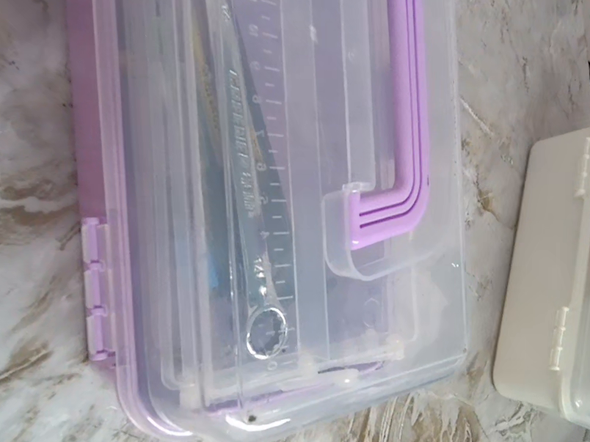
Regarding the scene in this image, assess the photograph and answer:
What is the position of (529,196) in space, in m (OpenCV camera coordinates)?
(0.230, -0.021, 0.495)

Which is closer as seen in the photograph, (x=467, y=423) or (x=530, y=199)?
(x=467, y=423)

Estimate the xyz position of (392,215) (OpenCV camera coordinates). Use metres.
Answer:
(0.038, -0.001, 0.196)

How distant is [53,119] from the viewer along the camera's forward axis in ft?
0.782

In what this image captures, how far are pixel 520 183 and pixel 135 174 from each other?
44.0cm

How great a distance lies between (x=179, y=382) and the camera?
0.175 meters

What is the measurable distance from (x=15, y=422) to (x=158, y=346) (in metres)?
0.100

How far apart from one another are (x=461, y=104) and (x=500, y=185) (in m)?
0.090

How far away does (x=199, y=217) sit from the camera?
180 mm

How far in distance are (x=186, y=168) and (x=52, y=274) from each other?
4.10 inches

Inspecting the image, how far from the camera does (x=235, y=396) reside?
17.6 cm

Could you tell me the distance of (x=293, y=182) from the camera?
193 millimetres

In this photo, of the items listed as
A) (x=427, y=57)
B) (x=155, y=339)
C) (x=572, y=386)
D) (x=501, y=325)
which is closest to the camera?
(x=155, y=339)

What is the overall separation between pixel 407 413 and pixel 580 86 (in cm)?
44.8

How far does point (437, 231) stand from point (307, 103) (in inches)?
3.12

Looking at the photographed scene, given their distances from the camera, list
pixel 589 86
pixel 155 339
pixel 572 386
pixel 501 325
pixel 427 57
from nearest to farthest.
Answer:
pixel 155 339 < pixel 427 57 < pixel 572 386 < pixel 501 325 < pixel 589 86

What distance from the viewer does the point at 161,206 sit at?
0.583 ft

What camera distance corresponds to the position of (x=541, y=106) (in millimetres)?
547

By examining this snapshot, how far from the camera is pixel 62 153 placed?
0.787 ft

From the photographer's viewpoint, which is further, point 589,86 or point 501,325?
point 589,86

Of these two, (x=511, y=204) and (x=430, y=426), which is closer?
(x=430, y=426)

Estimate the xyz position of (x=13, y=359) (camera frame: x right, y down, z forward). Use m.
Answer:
(-0.130, 0.060, 0.220)

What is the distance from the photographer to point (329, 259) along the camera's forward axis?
7.65 inches
